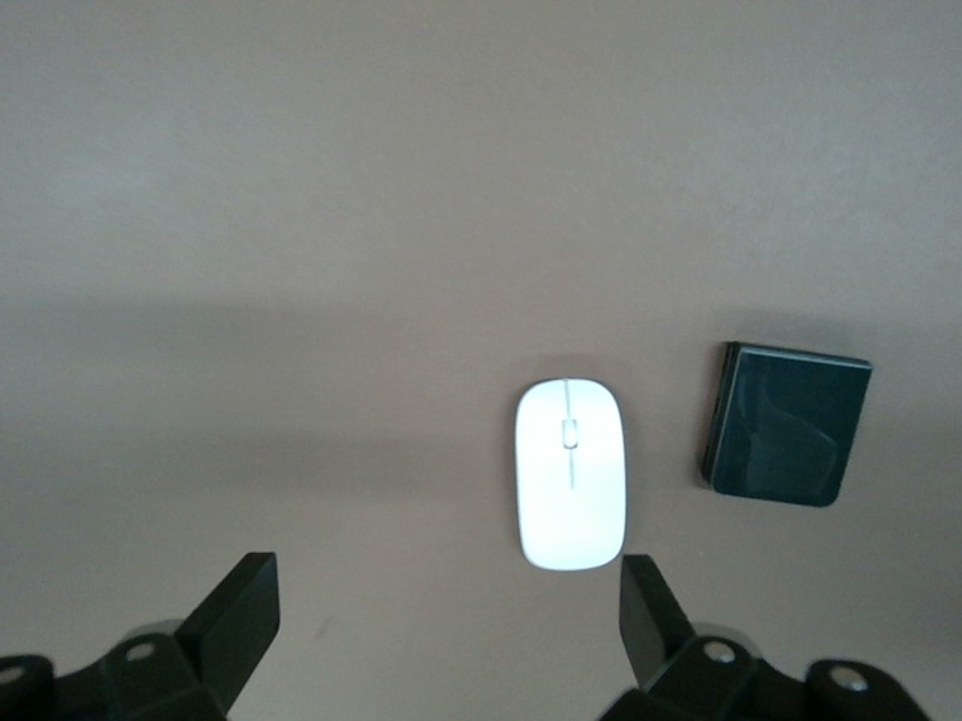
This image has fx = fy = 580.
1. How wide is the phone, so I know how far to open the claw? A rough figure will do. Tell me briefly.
Approximately 76 mm.
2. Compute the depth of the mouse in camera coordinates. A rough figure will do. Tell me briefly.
I'd estimate 313 mm.
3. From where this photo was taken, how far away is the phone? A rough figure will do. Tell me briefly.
About 316 mm from the camera.
